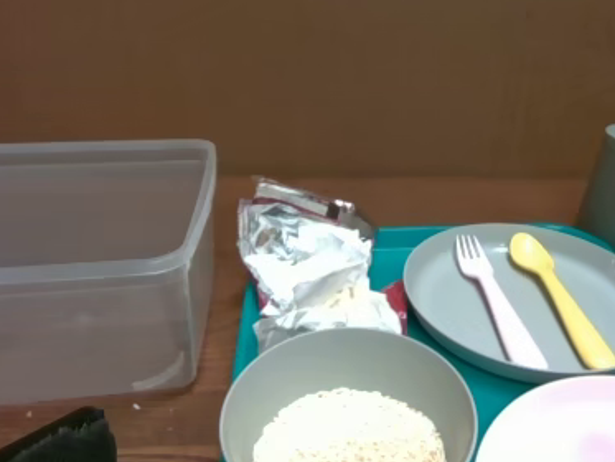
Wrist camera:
Of the two, the spot at pixel x=391, y=347 and the spot at pixel x=70, y=30, the one nearest the camera is the spot at pixel x=391, y=347.
The camera is separated from the spot at pixel x=28, y=139 by 64.6 cm.
Given the spot at pixel x=523, y=188 and the spot at pixel x=444, y=449, the farther one from the lens is the spot at pixel x=523, y=188.
Seen from the camera, the spot at pixel x=421, y=396 lies at a depth of 28.2 cm.
Going straight from the spot at pixel x=391, y=347 to the spot at pixel x=523, y=188 covers 36.3 cm.
The depth of the spot at pixel x=614, y=447 is 26.4 cm.
A straight line from the spot at pixel x=614, y=447 to the spot at pixel x=421, y=396 would be 10.7 cm long.
